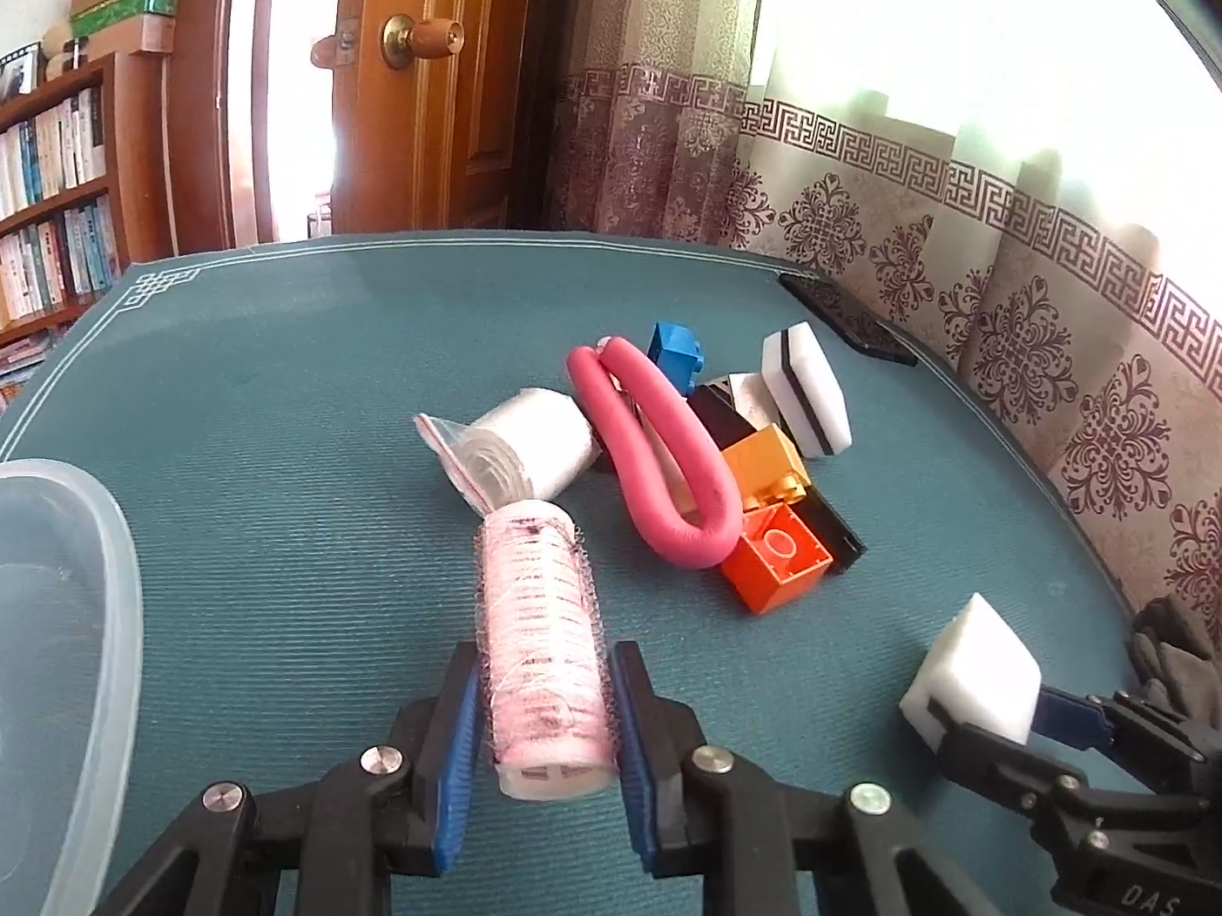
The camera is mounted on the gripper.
how wide would u say the pink hair roller is
Give it in inches. Use a full sentence.
The physical width of the pink hair roller comes out to 1.4 inches.
What's the depth to the sponge at (978, 671)? Give it in inches. Use a full sentence.
The sponge at (978, 671) is at a depth of 4.8 inches.
